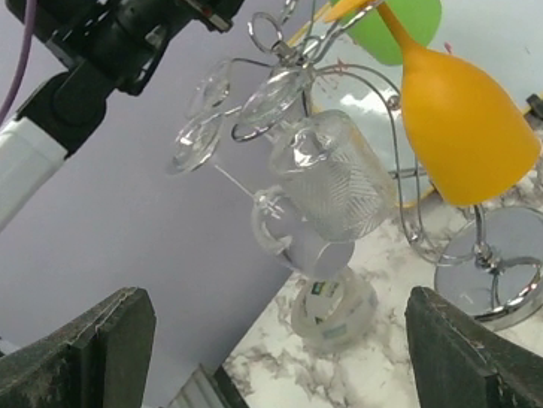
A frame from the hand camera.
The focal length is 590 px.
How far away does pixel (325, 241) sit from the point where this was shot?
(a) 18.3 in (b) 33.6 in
a
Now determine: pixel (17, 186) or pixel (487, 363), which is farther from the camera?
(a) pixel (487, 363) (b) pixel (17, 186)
b
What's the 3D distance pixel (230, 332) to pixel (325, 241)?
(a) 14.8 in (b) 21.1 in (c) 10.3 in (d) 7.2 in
b
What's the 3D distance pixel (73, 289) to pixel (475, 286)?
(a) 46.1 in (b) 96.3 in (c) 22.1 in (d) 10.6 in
c
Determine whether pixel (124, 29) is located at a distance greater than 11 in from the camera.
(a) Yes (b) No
a
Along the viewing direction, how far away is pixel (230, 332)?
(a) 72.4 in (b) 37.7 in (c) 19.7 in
b
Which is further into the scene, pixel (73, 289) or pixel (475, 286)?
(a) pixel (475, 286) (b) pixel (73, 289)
b
